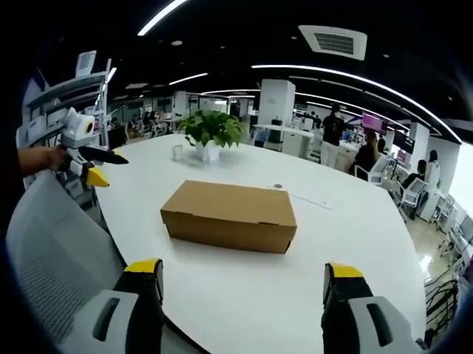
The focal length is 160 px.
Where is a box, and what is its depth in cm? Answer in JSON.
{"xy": [222, 215], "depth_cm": 31.4}
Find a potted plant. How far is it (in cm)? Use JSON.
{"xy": [214, 129], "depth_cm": 76.3}
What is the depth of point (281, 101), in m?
4.795
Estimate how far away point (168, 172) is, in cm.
70.3
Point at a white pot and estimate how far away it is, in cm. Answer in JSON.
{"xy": [208, 153], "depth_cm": 84.9}
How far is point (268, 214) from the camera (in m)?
0.328
